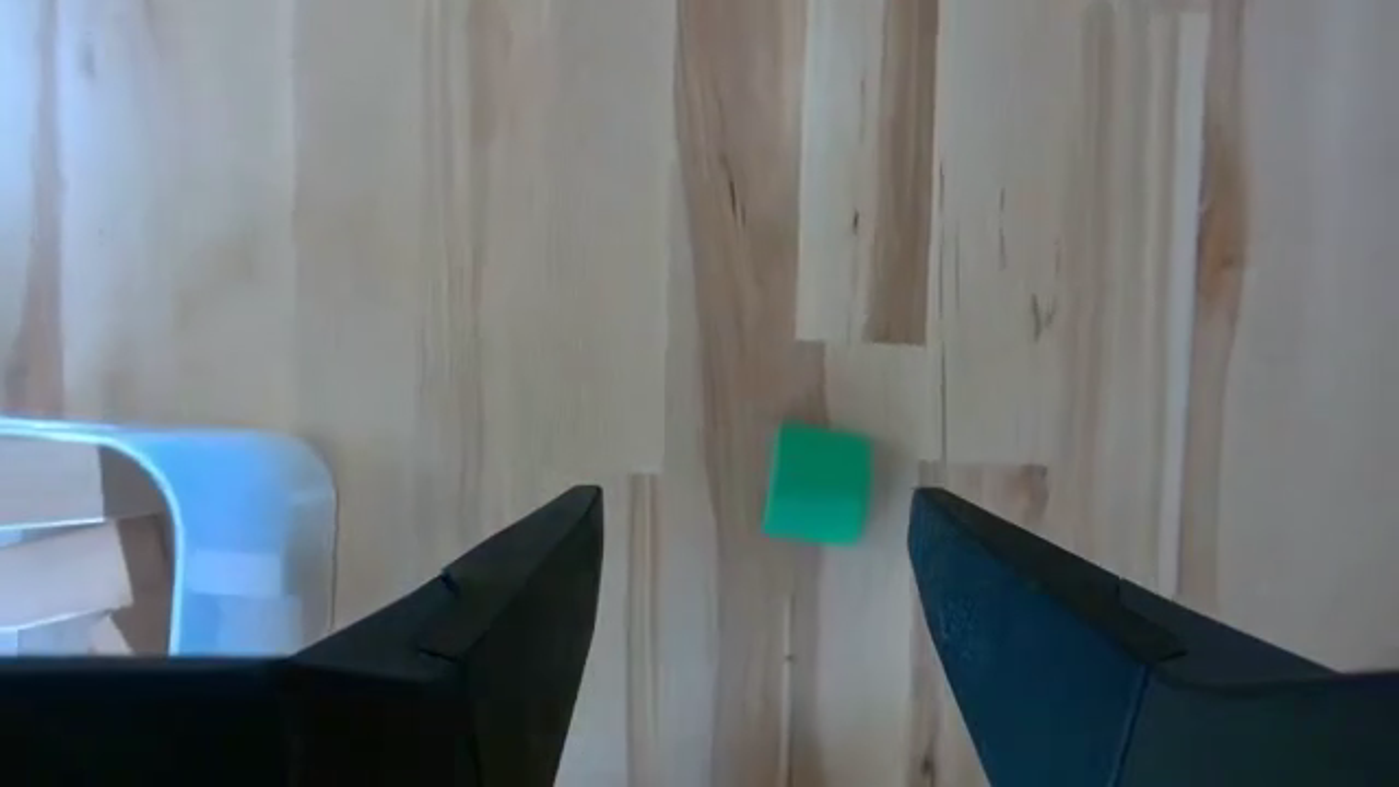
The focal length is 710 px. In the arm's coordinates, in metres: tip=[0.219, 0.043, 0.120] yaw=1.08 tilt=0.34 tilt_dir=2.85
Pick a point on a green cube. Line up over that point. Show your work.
Green cube: pixel (816, 482)
Spot straight below the gripper: (762, 449)
Offset right in the image ≈ 0.017 m
Offset up in the image ≈ -0.009 m
Image right, in the arm's axes = (cos(yaw), sin(yaw)) = (cos(1.08), sin(1.08)) = (0.471, 0.882)
Image up, in the arm's axes = (-sin(yaw), cos(yaw)) = (-0.882, 0.471)
Move = offset right × image right + offset up × image up = 0.017 × (0.471, 0.882) + (-0.009) × (-0.882, 0.471) = (0.016, 0.011) m
Goal = tip + move = (0.219, 0.043) + (0.016, 0.011) = (0.235, 0.054) m
Distance to move = √(0.016² + 0.011²) = 0.019 m
Lined up before the move (within 0.02 m)? 0.019 < 0.02, so yes
